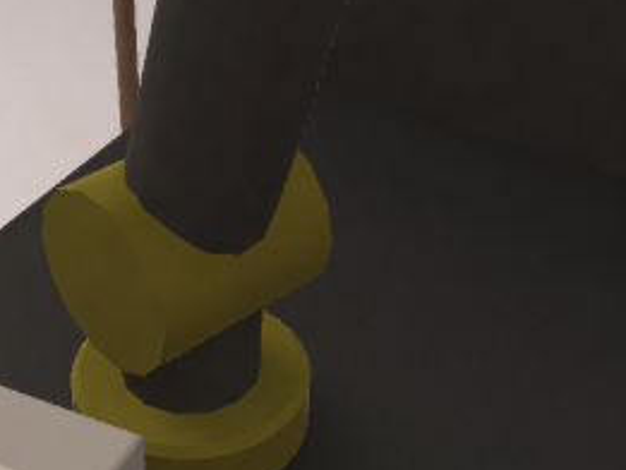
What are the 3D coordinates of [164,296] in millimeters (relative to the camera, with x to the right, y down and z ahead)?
(-59, 24, 512)

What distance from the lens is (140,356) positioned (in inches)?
21.33

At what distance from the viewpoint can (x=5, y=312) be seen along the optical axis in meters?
0.691

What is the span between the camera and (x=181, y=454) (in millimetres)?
570

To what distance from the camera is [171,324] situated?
0.518 meters

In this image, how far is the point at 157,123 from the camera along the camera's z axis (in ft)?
1.590

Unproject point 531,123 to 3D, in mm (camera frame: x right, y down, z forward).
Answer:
(138, -70, 827)

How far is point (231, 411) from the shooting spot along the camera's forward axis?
589 mm

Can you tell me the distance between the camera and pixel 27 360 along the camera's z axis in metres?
0.662

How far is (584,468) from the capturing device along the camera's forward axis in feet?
2.023

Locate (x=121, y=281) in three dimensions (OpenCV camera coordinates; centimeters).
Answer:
(-7.8, 1.9, 52.7)

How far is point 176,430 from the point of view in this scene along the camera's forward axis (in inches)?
22.76
